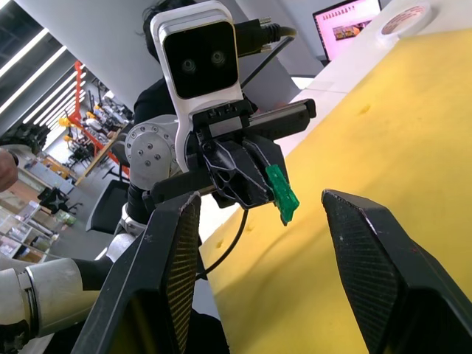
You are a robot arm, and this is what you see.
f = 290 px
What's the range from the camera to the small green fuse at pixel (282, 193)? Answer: It's 10.8 centimetres away.
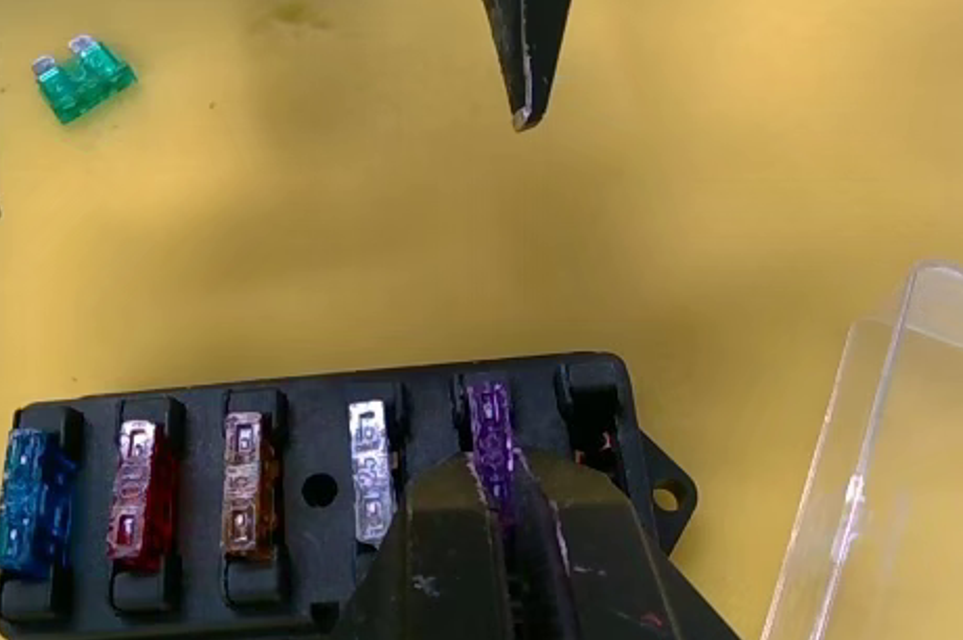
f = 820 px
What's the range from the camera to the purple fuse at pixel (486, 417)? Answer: It's 10.7 centimetres away.
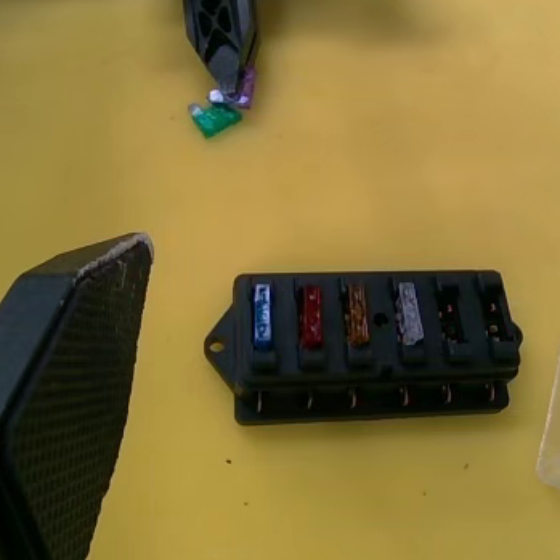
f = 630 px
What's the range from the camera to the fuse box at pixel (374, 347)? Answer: It's 18.9 centimetres away.
